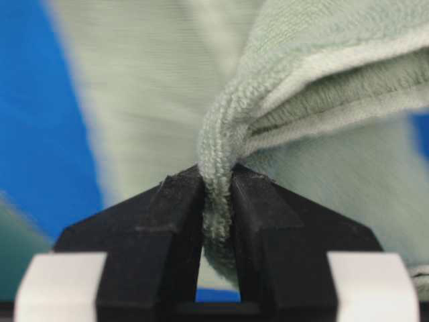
In this image, the depth of the spot at (307, 292) is roughly 7.5 centimetres.
Looking at the spot at (102, 312) and the spot at (205, 71), the camera sits closer to the spot at (102, 312).
The spot at (177, 105) has a depth from the camera of 27.5 centimetres.
The vector from the spot at (102, 312) to the spot at (307, 292) has a length of 3.6 centimetres.
Looking through the camera, the spot at (221, 31) is about 24.5 centimetres away.
Measured from the camera, the spot at (186, 56) is 26.0 centimetres away.
From the lens, the spot at (343, 189) is about 24.5 centimetres away.
